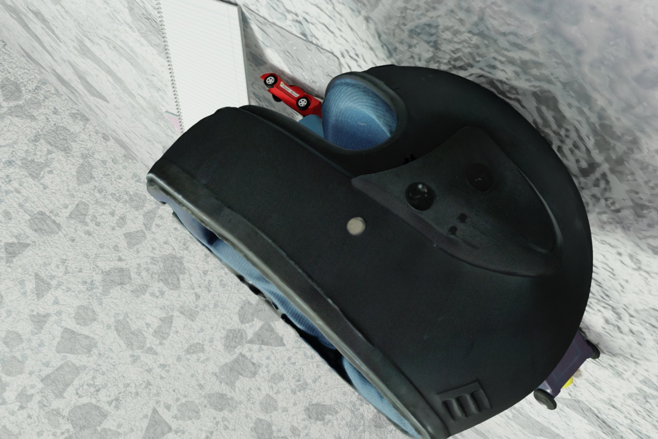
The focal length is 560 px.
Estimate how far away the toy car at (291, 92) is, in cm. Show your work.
Endpoints: (260, 77), (321, 112)
Real span ≈ 8.4 cm
Apparent span = √((321 - 260)² + (112 - 77)²) = 70 px
Distance from the camera = focal length · real span / apparent span = 560 · 8.4 / 70 = 67.2 cm
